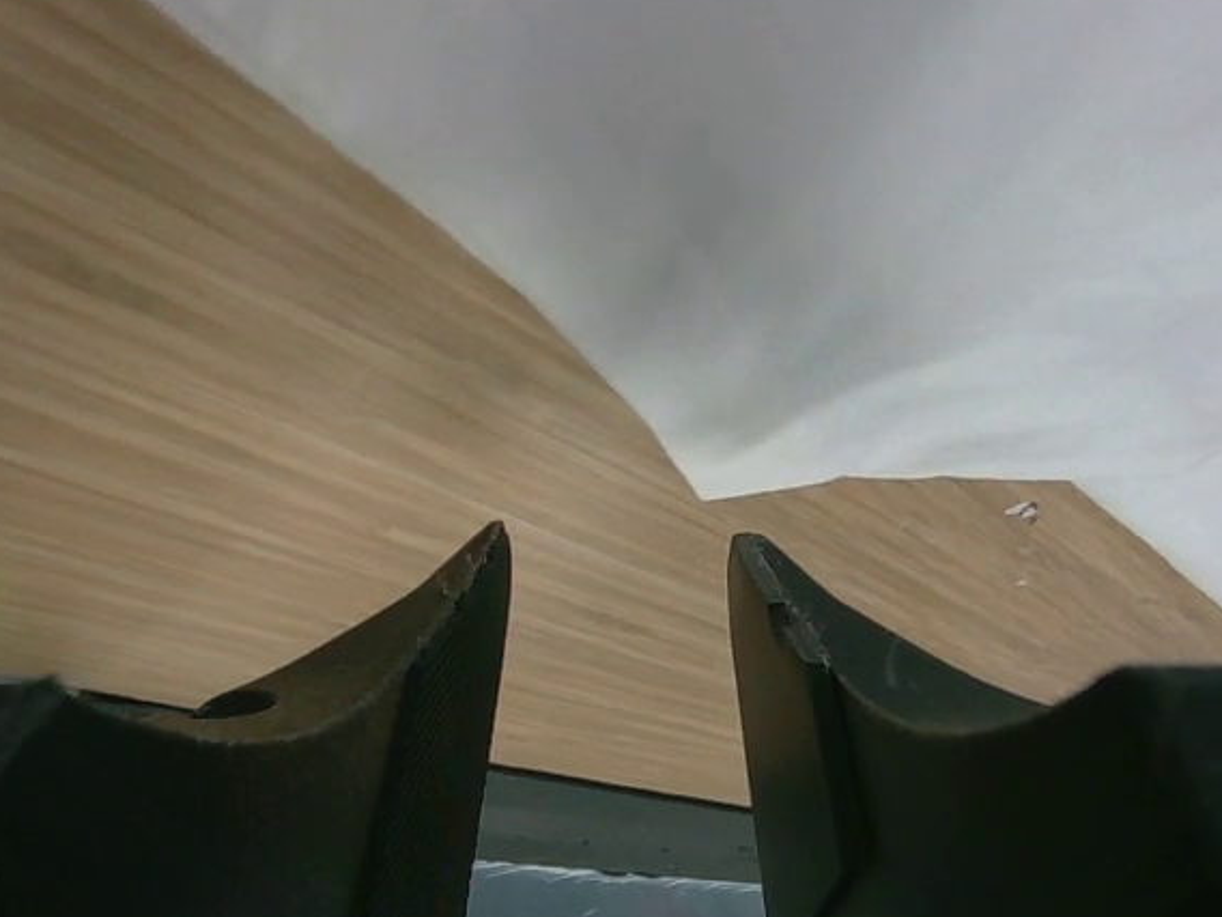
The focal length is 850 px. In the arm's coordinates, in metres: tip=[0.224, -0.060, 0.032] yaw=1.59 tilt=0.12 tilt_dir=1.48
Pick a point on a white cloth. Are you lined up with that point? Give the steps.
White cloth: pixel (878, 194)
Where the gripper would land: (609, 432)
Offset right in the picture ≈ 0.038 m
Offset up in the picture ≈ 0.056 m
Picture right, in the arm's axes = (cos(yaw), sin(yaw)) = (cos(1.59), sin(1.59)) = (-0.019, 1.000)
Picture up, in the arm's axes = (-sin(yaw), cos(yaw)) = (-1.000, -0.019)
Move = offset right × picture right + offset up × picture up = 0.038 × (-0.019, 1.000) + 0.056 × (-1.000, -0.019) = (-0.057, 0.037) m
Goal = tip + move = (0.224, -0.060) + (-0.057, 0.037) = (0.167, -0.023) m
Distance to move = √((-0.057)² + 0.037²) = 0.068 m
Lined up (within 0.02 m)? 0.068 ≥ 0.02, so no
